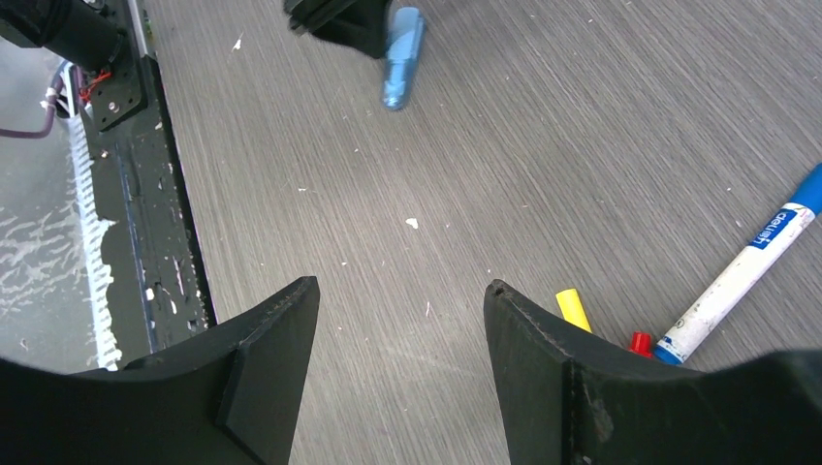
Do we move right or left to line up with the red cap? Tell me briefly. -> Right!
